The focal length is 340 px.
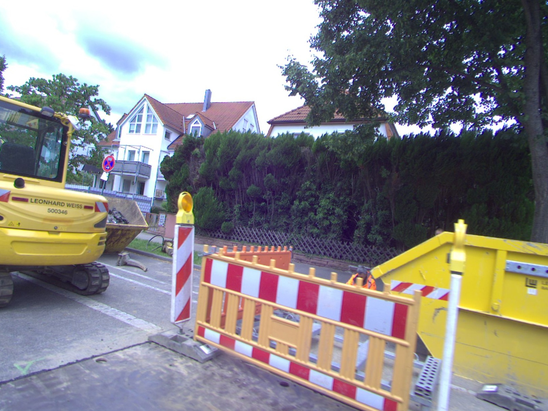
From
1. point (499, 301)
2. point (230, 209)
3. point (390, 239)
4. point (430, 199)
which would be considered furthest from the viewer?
point (230, 209)

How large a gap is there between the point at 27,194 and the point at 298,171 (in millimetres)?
10367

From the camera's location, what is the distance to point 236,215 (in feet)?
46.0

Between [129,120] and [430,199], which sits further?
[129,120]

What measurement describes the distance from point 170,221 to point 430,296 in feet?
41.6

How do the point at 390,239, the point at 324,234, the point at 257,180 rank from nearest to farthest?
the point at 390,239 → the point at 324,234 → the point at 257,180

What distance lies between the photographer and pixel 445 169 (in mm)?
9671

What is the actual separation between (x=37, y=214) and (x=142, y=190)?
108 feet

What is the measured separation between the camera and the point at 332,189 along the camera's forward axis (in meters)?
12.3

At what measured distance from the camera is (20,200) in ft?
13.0

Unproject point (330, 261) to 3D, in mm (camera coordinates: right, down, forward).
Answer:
(1899, 1834, 11536)

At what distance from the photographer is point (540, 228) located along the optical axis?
20.9 ft

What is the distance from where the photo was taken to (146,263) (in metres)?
8.68

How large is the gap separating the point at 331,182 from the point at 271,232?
2.86 m

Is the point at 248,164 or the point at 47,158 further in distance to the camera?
the point at 248,164

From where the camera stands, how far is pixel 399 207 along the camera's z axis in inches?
415

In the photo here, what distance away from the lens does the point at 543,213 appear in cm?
637

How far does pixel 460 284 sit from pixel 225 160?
1142cm

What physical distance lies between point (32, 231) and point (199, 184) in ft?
33.4

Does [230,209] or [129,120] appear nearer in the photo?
[230,209]

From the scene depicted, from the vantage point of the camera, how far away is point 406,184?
1041cm

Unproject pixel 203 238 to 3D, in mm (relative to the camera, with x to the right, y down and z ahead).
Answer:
(-2999, 1349, 14193)

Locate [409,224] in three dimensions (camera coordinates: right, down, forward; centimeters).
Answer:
(411, 55, 1047)
